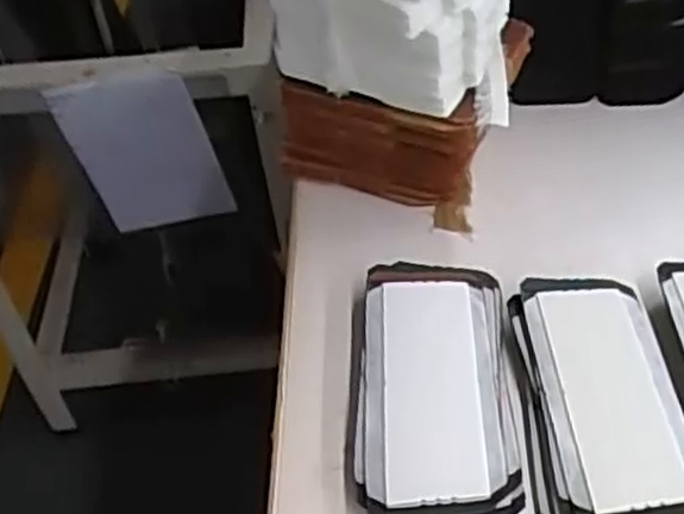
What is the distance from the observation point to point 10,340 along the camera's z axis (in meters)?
1.18

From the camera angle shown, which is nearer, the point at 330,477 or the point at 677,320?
the point at 330,477

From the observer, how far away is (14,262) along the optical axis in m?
1.21

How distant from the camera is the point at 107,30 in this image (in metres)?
1.11

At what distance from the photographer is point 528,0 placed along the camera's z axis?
0.61m

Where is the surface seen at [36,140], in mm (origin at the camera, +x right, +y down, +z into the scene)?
(-371, -141, 1142)

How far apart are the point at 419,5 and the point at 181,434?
96.8 centimetres

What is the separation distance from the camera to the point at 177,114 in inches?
36.74

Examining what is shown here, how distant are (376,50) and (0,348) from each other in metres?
0.84

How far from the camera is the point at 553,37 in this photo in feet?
2.09

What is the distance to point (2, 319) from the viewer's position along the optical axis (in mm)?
1166

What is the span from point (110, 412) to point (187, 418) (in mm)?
112

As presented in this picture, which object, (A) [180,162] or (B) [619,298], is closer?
(B) [619,298]

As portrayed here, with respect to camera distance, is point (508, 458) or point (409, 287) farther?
point (409, 287)

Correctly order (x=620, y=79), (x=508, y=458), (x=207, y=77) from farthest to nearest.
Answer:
(x=207, y=77), (x=620, y=79), (x=508, y=458)

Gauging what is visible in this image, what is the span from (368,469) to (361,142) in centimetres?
22.1

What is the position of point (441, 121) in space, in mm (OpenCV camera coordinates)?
(62, -84, 547)

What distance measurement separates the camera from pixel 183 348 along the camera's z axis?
4.144ft

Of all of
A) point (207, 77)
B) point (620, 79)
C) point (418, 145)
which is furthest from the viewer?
point (207, 77)

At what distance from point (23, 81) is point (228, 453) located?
618 mm

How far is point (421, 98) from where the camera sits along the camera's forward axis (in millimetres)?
539

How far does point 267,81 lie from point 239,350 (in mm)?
449

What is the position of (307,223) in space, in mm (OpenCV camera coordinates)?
(-22, -23, 601)
